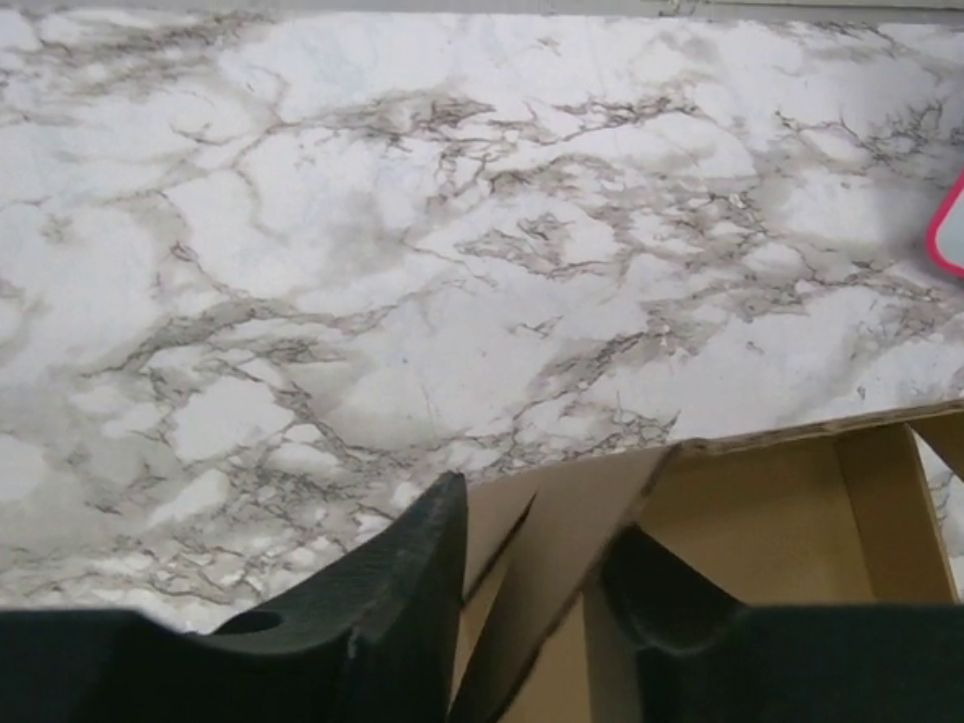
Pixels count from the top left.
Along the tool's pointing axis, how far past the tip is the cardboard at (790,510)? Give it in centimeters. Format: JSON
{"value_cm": 12.6}
